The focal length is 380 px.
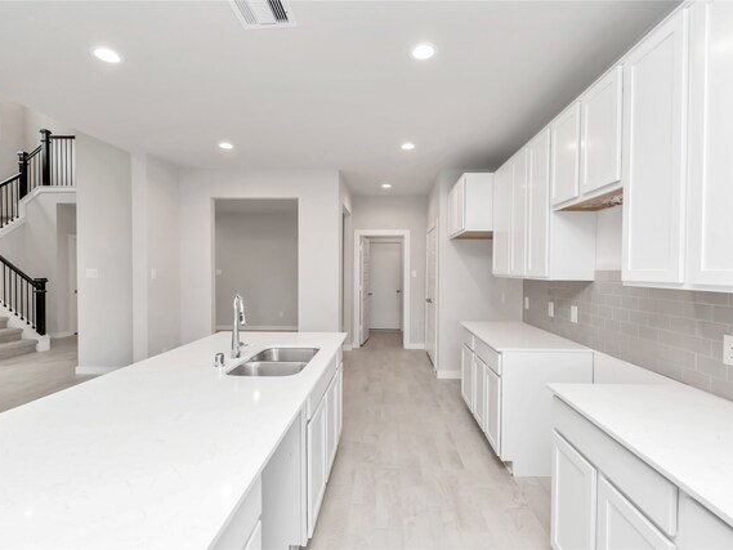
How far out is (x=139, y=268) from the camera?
4339mm

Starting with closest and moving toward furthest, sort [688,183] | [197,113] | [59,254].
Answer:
1. [688,183]
2. [197,113]
3. [59,254]

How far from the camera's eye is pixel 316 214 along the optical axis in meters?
4.81

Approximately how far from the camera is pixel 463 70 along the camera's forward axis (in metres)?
2.41

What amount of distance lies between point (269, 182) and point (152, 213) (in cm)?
137

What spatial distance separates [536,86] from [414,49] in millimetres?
992

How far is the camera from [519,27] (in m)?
1.98

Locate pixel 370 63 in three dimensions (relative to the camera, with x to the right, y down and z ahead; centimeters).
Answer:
(2, -129, 235)

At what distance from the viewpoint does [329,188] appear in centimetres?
481

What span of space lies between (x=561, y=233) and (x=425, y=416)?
2.06 metres

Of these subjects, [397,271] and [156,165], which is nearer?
[156,165]

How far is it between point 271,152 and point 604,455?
154 inches

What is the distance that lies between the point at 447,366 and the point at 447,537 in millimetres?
2853

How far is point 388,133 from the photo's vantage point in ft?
11.5

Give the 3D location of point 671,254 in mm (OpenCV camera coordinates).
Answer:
(1125, -76, 1392)

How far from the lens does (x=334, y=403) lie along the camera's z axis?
8.24 feet

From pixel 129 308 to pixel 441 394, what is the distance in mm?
3829

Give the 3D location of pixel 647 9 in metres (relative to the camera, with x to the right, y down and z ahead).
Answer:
(1.34, -1.27, 1.81)

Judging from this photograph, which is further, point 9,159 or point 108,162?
point 9,159

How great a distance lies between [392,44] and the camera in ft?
7.05

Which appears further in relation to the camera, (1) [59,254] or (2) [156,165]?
(1) [59,254]

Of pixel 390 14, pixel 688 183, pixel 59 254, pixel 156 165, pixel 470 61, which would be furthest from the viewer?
pixel 59 254

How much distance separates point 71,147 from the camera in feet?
24.7
